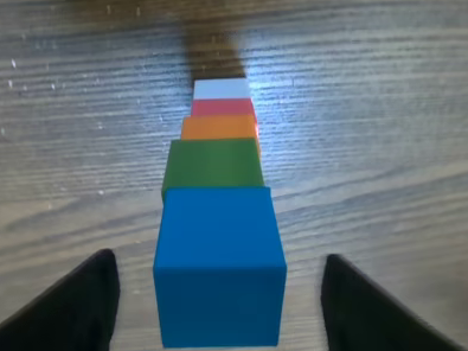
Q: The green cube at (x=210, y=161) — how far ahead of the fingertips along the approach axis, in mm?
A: 20
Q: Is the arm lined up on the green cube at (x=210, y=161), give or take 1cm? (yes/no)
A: No
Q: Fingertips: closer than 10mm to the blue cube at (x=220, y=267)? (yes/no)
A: No
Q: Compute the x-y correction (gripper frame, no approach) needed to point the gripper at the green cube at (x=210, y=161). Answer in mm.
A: 3 left and 21 up
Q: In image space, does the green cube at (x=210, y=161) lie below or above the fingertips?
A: Above
